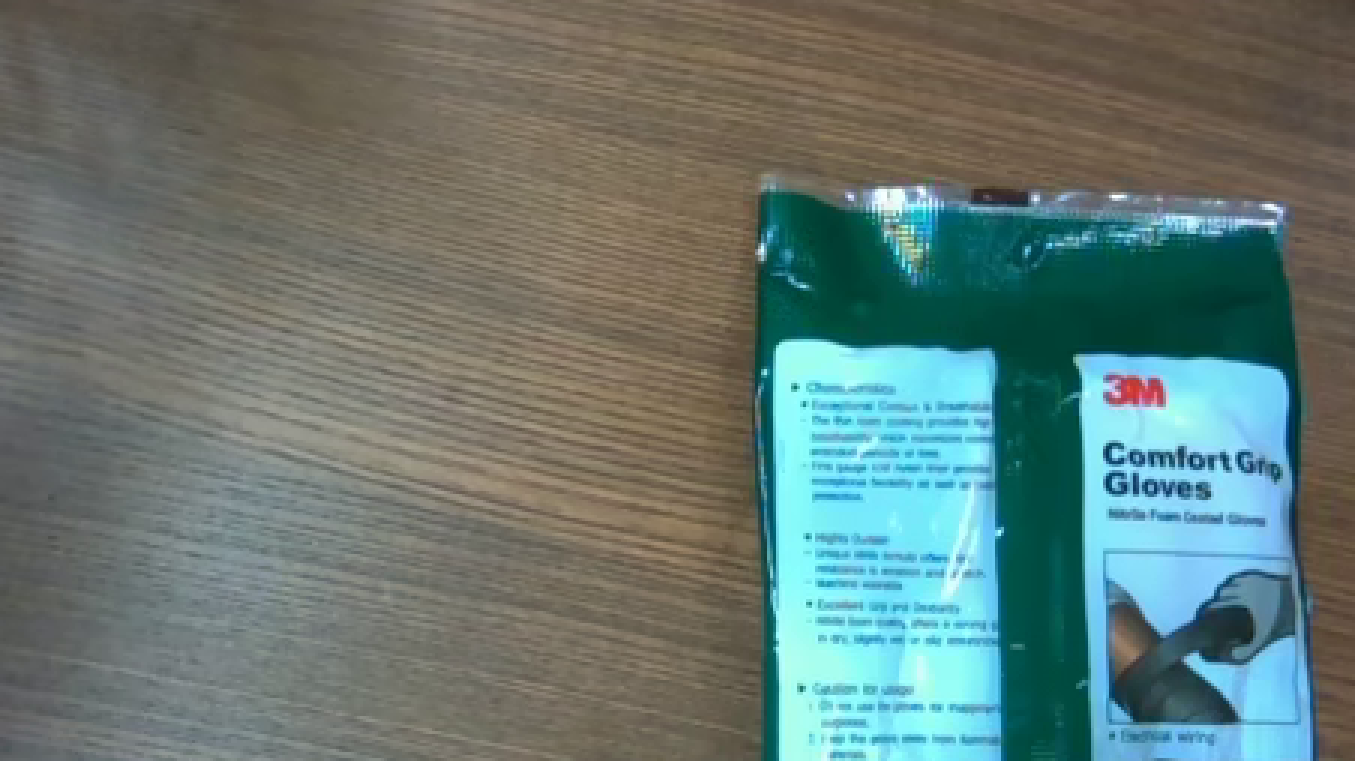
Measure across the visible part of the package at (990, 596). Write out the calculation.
Actual size ≈ 12.7 cm
Endpoints: (772, 598), (1303, 595)
Size in pixels = √((1303 − 772)² + (598 − 595)²) = 531 px
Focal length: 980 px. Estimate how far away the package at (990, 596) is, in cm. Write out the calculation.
Depth = focal length × actual size / size in pixels = 980 × 12.7 / 531 = 23.4 cm
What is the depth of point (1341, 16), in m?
0.261
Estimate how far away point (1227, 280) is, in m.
0.246
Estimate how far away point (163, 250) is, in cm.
23.8
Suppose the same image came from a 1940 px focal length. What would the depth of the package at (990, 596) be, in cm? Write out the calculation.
Depth = focal length × actual size / size in pixels = 1940 × 12.7 / 531 = 46.4 cm
